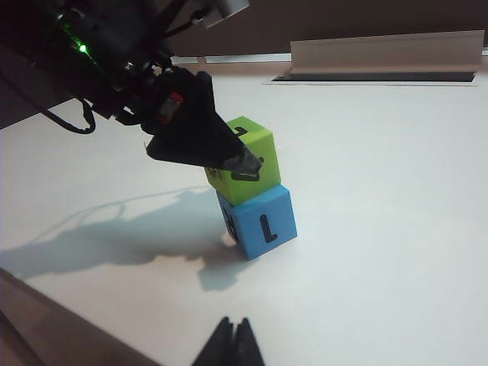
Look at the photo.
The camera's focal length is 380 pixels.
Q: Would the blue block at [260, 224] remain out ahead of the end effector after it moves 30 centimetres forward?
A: no
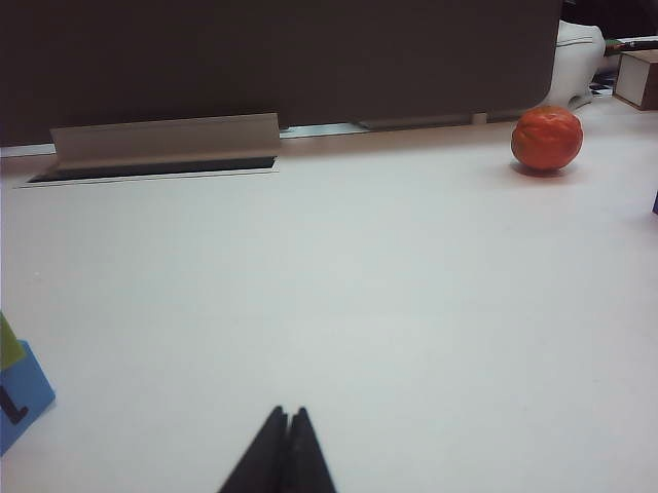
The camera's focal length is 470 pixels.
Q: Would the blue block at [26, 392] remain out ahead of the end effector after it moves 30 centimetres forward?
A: no
